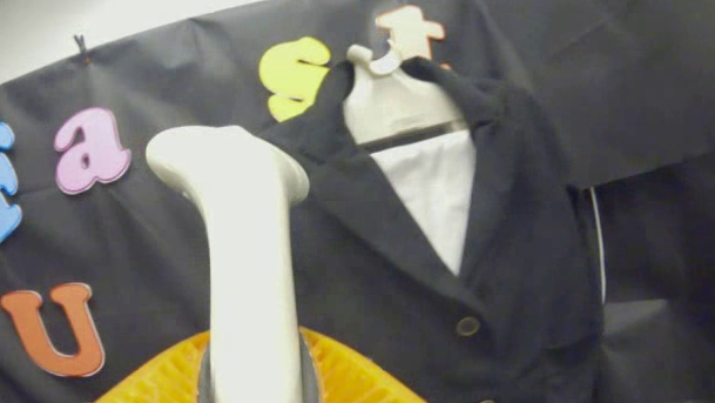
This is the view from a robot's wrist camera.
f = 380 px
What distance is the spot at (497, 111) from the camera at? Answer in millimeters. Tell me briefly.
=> The spot at (497, 111) appears at a camera distance of 407 millimeters.
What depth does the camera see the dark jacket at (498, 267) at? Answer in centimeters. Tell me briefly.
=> The camera sees the dark jacket at (498, 267) at a depth of 37.0 centimeters.
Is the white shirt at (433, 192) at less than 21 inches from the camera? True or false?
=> True
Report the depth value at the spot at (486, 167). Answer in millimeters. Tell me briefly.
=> Looking through the camera, the spot at (486, 167) is about 392 millimeters away.
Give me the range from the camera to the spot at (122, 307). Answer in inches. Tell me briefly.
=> Seen from the camera, the spot at (122, 307) lies at a depth of 27.5 inches.
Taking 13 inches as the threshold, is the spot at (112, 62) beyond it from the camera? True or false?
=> True
